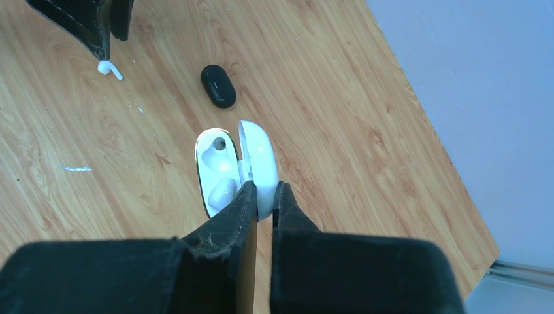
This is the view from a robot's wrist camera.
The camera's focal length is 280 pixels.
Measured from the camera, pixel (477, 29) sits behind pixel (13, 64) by 114mm.
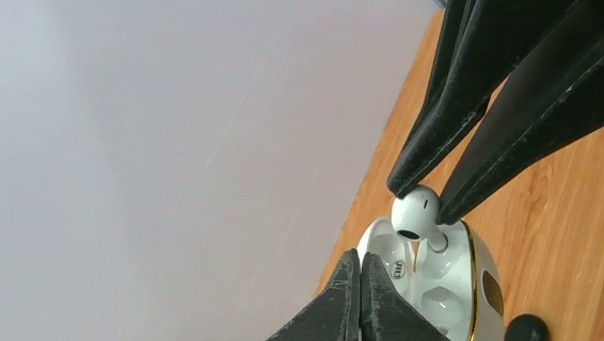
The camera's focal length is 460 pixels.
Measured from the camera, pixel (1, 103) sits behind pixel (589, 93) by 460mm.
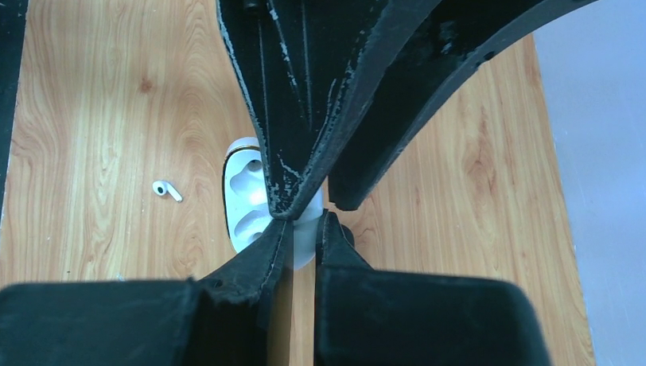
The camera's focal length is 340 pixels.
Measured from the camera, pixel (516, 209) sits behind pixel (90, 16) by 134mm.
